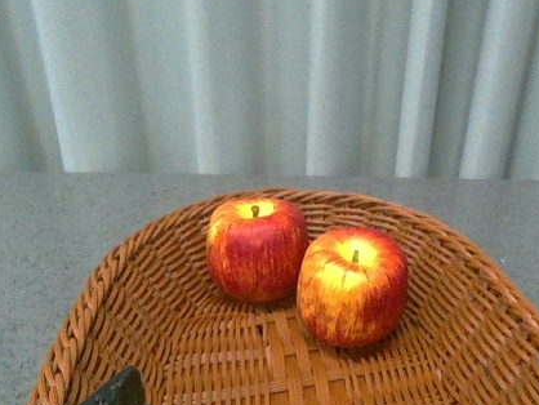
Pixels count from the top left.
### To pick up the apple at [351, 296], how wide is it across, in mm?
My estimate is 63 mm.

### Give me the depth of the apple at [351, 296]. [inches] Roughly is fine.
Approximately 11 in.

